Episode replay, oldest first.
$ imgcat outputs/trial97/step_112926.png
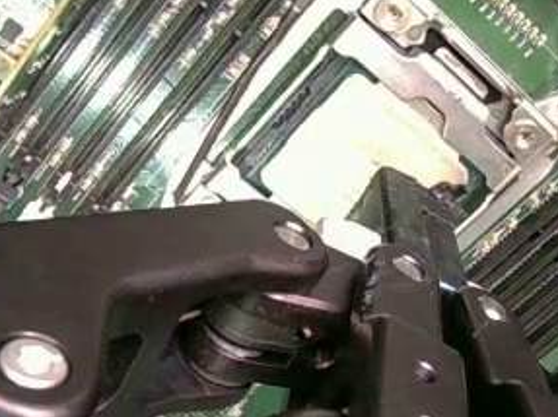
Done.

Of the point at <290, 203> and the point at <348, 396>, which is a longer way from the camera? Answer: The point at <290, 203>
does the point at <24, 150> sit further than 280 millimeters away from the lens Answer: No
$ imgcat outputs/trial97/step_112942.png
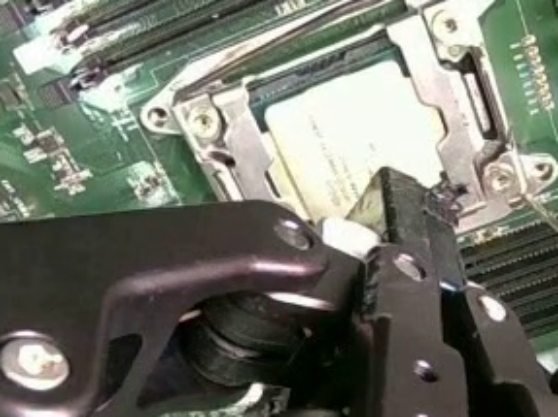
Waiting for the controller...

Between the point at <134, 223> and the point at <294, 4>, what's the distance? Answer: About 114 millimeters
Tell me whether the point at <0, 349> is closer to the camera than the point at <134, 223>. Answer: Yes
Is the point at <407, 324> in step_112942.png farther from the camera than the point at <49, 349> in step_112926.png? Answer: Yes
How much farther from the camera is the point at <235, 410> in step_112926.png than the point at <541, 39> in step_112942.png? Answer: 41 millimeters
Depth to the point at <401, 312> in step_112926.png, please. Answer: About 108 millimeters
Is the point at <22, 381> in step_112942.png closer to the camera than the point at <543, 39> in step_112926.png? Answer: Yes
